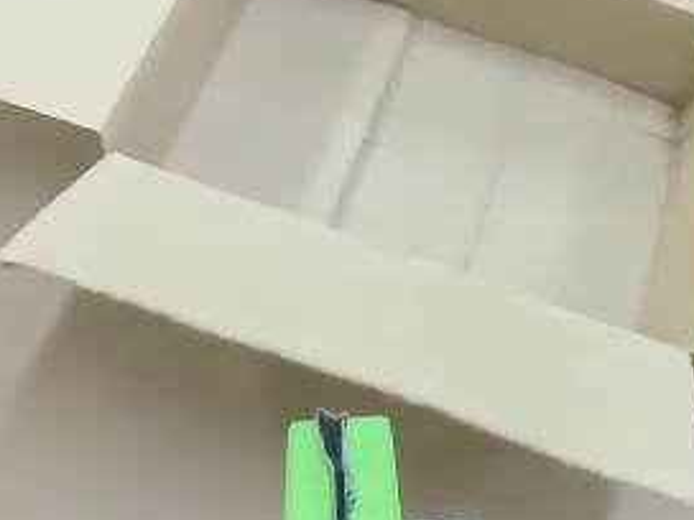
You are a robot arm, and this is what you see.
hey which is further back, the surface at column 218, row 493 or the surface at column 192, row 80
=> surface at column 192, row 80
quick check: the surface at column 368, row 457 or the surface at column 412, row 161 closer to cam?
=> surface at column 368, row 457
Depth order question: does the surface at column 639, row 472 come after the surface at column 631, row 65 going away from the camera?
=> Nope.
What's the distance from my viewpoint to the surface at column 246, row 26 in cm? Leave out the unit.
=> 67
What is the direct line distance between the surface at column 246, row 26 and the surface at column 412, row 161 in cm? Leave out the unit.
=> 16
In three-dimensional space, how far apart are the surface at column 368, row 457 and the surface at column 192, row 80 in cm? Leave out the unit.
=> 52
